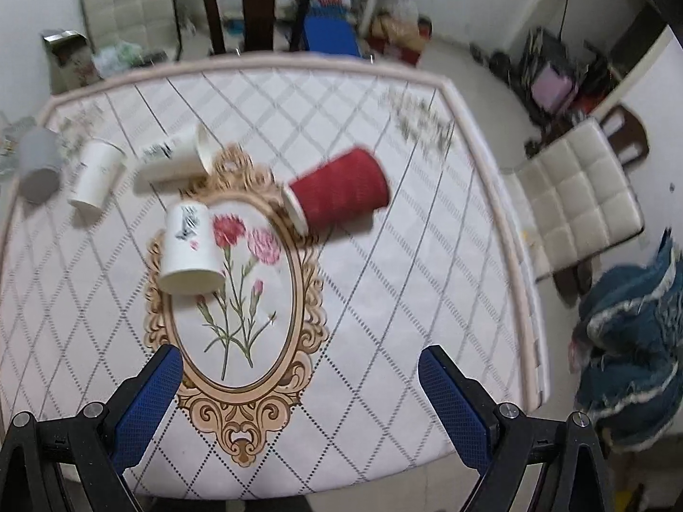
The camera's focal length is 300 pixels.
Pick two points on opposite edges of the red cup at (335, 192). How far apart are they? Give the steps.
Physical size ≈ 7.6 cm
Edge pixels: (321, 164), (350, 223)
Size in pixels = √((350 - 321)² + (223 - 164)²) = 66 px
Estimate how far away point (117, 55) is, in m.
0.739
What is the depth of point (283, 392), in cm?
30.7
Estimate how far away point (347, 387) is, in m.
0.315
